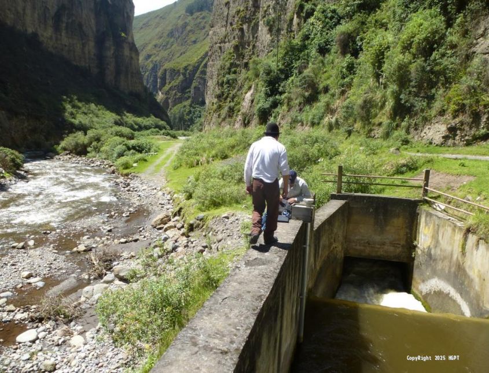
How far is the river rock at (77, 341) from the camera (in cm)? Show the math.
Endpoints: (69, 341), (85, 341)
True size ≈ 36.1 cm
Size in the image = 85 − 69 = 16 px
Focal length ≈ 330 px
Depth = focal length × true size ÷ size in the image = 330 × 36.1 ÷ 16 = 744.6 cm
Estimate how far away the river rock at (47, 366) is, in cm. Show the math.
Endpoints: (40, 366), (55, 366)
True size ≈ 31.2 cm
Size in the image = 55 − 40 = 15 px
Depth = focal length × true size ÷ size in the image = 330 × 31.2 ÷ 15 = 686.4 cm
